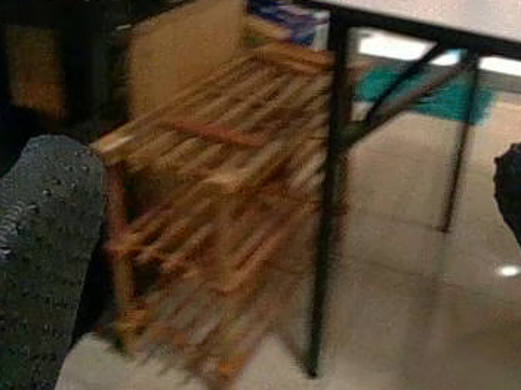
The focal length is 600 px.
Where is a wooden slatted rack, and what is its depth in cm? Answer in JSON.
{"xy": [222, 207], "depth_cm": 81.5}
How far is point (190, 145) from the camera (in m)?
0.904
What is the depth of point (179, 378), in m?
1.041
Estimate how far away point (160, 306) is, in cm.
109.2
